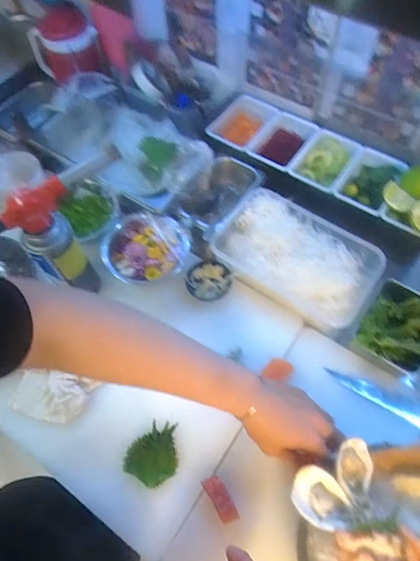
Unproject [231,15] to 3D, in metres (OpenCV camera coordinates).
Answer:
(0.039, -0.480, 0.695)

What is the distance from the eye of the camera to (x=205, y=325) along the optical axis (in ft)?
2.117

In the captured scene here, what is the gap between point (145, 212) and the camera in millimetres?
640

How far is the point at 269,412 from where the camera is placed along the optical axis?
1.529 ft

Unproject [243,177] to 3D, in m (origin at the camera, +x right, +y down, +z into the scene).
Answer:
(0.064, -0.199, 0.737)

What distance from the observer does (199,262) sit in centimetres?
65.3

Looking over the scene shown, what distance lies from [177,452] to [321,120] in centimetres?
65.9

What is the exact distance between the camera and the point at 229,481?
525mm

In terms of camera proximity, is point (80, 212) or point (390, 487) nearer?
point (390, 487)

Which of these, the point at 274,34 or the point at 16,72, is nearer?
the point at 274,34

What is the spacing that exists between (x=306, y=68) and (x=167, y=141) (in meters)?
0.284

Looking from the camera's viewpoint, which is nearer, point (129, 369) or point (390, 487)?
point (129, 369)

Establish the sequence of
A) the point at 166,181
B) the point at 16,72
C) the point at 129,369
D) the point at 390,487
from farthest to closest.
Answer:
the point at 16,72 → the point at 166,181 → the point at 390,487 → the point at 129,369

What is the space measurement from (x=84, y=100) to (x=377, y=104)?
0.535m

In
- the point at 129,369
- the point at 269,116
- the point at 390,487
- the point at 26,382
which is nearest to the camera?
the point at 129,369

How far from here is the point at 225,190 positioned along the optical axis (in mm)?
731

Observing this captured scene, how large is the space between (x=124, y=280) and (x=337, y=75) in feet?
1.681

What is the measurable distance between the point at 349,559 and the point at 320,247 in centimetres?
41.1

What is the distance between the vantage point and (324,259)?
2.013 ft

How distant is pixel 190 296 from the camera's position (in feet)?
2.049

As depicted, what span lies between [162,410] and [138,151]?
0.435m

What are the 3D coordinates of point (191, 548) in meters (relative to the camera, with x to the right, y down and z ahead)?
(-0.024, 0.347, 0.497)

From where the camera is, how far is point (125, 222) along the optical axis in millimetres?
654
